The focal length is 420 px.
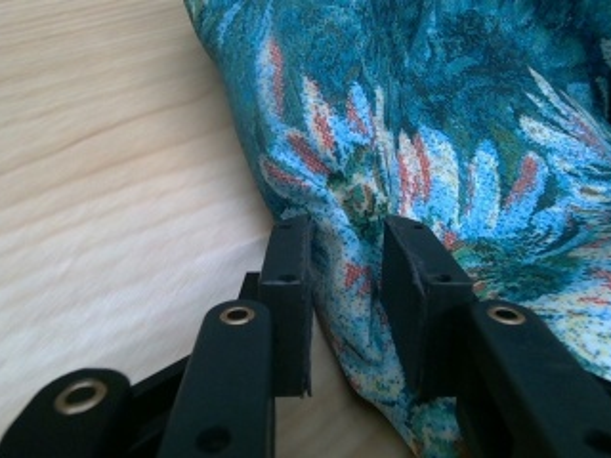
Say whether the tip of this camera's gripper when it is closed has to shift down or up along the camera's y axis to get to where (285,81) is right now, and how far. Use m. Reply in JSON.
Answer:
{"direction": "up", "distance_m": 0.041}

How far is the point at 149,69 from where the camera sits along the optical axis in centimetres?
14.5

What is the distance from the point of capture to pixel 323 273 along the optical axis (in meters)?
0.091

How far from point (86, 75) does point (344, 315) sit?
0.120 m

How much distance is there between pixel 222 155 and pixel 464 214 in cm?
7.4

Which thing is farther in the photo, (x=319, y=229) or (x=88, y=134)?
(x=88, y=134)

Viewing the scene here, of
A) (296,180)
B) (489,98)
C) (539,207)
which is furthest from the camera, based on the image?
(489,98)

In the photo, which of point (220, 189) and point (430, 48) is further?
point (430, 48)

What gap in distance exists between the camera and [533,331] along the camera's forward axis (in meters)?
0.064

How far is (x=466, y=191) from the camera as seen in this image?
0.365 feet

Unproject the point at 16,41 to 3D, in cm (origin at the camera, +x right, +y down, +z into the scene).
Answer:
(-10.0, -6.5, 14.3)

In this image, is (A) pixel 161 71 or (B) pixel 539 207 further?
(A) pixel 161 71

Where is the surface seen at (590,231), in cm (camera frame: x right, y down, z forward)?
(7.2, 0.1, 10.3)

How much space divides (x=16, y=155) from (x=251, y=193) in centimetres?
6.9

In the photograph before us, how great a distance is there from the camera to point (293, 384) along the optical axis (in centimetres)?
7.3

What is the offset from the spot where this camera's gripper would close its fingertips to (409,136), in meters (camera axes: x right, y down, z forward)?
(0.020, -0.034, 0.007)

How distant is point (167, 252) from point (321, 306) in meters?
0.047

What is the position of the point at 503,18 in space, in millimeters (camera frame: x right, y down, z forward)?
(79, -84, 163)

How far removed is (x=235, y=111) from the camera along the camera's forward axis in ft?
0.331

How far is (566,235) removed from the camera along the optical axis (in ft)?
0.341

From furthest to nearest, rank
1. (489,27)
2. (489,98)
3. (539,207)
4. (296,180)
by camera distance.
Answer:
1. (489,27)
2. (489,98)
3. (539,207)
4. (296,180)

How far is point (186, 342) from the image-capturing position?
0.101m

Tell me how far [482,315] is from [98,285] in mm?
90

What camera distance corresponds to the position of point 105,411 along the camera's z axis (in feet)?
0.177

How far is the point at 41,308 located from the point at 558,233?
0.130m

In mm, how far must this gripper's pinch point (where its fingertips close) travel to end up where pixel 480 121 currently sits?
63

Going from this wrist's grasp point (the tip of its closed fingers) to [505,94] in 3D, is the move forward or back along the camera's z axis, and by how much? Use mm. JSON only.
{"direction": "forward", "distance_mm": 26}
